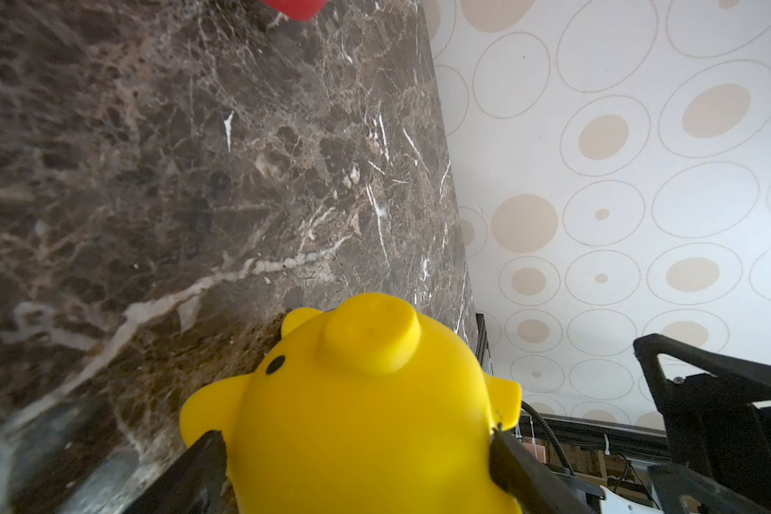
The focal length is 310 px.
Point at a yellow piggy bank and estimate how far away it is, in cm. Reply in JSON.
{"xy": [357, 422], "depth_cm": 8.0}
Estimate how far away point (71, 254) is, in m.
0.09
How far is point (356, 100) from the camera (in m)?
0.24
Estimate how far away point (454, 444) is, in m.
0.08
